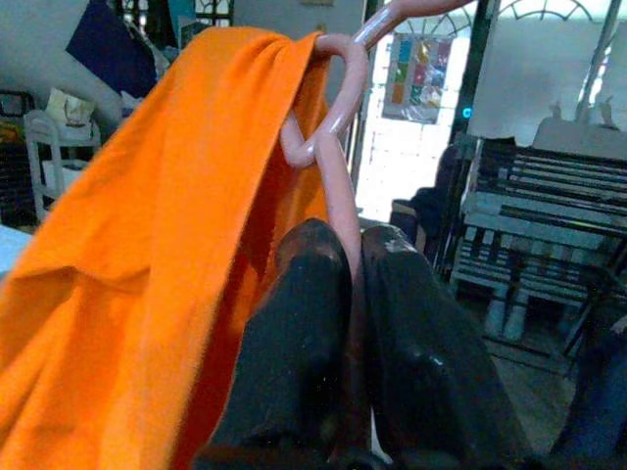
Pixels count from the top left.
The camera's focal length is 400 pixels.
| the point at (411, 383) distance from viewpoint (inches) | 2.3 |
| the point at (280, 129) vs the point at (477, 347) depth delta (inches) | 2.2 |
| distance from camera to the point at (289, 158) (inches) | 4.3 |
